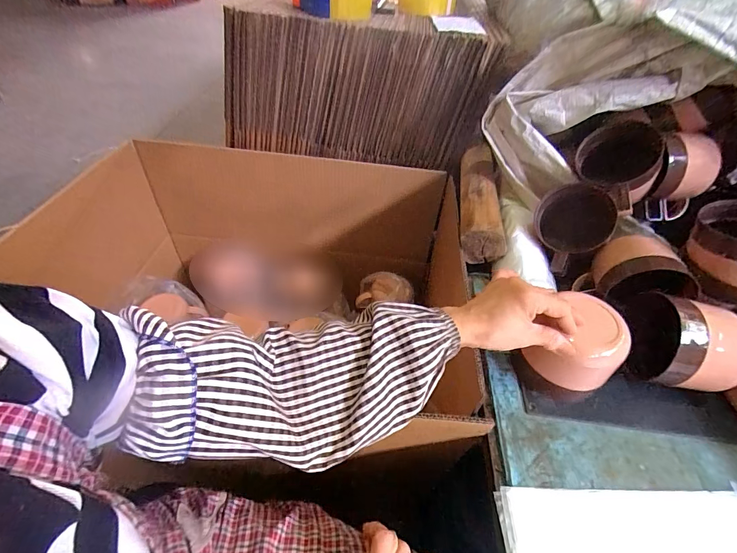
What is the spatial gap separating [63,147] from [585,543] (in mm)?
2474

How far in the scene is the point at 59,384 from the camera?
8.14 inches

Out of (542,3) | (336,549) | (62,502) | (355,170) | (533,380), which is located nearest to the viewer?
(62,502)

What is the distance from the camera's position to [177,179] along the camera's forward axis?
85.4 cm

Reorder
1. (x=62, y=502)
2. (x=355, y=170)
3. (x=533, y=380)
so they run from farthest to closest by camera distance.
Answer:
1. (x=355, y=170)
2. (x=533, y=380)
3. (x=62, y=502)

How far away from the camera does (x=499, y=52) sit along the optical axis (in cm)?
62.6

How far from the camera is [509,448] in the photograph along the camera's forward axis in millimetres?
401

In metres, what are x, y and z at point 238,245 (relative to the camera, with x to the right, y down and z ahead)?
(-0.343, -0.081, 0.967)

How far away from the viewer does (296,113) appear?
0.845 metres

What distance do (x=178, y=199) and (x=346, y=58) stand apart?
520mm

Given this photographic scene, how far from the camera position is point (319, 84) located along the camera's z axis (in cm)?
76.0

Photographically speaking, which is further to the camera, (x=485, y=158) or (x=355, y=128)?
(x=355, y=128)

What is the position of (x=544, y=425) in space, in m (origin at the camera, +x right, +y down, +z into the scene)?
(0.203, 0.172, 0.422)

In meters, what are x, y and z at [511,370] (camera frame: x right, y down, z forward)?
(0.184, 0.121, 0.470)

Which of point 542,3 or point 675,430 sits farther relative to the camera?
point 542,3

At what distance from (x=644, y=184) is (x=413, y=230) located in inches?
17.91

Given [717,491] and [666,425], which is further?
[666,425]

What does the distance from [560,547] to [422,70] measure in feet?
2.402

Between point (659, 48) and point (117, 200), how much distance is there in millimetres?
1092

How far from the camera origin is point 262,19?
0.747 metres

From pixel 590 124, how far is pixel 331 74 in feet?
1.559

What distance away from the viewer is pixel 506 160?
63.8 cm

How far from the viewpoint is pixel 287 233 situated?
0.939 m
